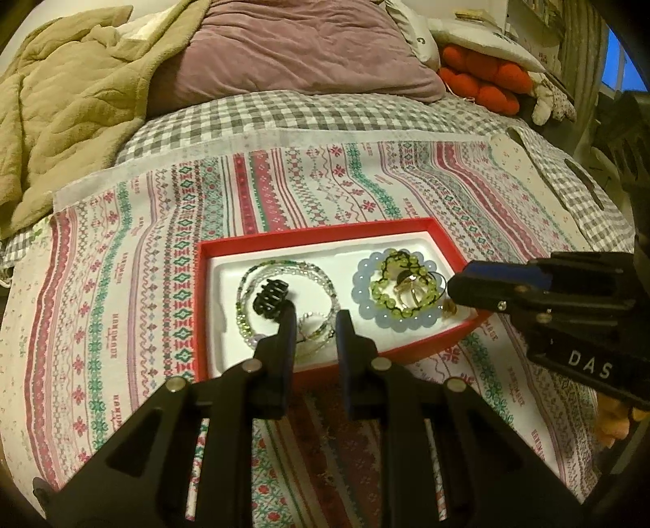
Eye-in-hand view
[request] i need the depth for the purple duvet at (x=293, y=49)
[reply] roughly 16.8 inches
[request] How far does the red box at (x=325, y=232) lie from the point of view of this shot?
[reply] roughly 6.7 inches
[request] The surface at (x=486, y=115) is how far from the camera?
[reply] roughly 19.5 inches
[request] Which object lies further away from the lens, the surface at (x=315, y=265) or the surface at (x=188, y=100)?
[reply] the surface at (x=188, y=100)
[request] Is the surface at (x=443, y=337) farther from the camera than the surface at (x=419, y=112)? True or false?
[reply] false
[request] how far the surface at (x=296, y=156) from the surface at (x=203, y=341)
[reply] roughly 9.7 inches
